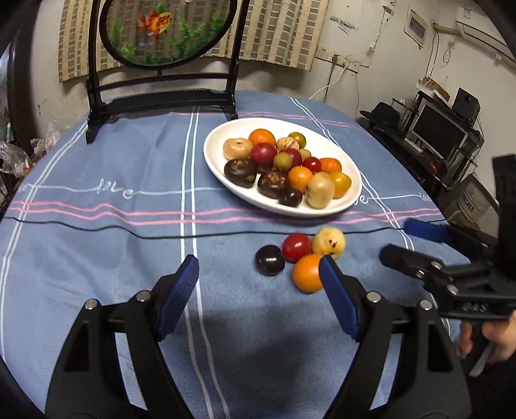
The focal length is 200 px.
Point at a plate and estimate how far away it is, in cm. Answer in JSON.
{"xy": [319, 146], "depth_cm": 36.7}
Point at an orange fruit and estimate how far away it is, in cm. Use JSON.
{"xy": [260, 136], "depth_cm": 30.2}
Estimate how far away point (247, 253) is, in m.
0.203
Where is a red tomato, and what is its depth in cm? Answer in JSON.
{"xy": [296, 246], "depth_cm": 19.3}
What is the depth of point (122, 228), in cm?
17.9
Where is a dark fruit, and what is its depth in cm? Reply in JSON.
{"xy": [239, 170], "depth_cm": 24.9}
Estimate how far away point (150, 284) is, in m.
0.151
